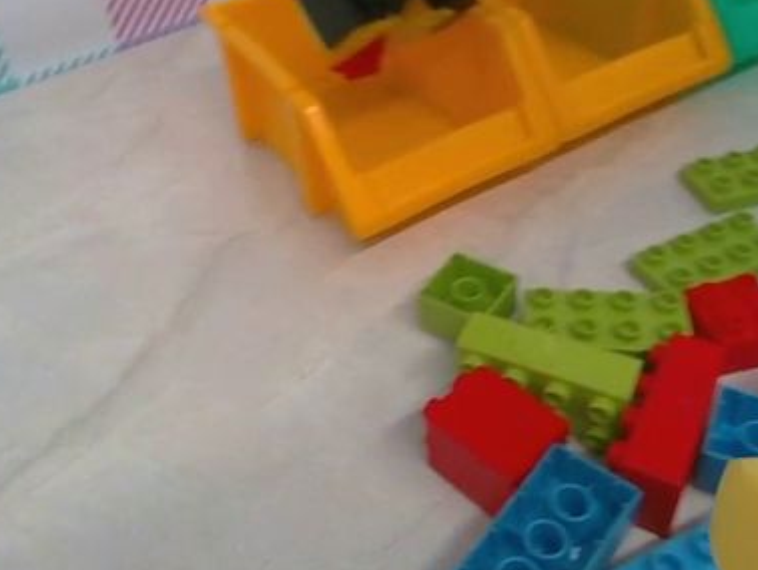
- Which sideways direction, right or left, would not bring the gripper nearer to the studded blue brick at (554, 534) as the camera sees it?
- Left
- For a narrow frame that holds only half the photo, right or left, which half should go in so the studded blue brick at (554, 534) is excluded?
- Left
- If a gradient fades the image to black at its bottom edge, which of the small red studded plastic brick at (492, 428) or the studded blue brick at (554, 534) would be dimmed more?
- The studded blue brick
